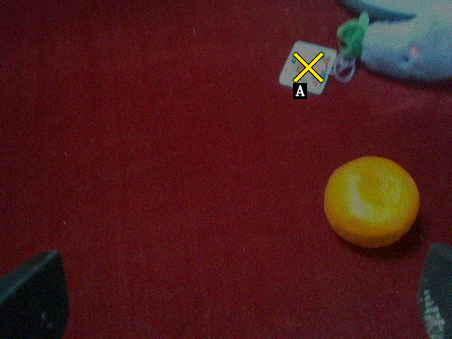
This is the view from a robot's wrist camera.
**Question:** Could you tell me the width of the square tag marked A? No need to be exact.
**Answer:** Approximately 50 millimeters.

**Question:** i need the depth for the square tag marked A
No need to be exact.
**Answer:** Approximately 470 millimeters.

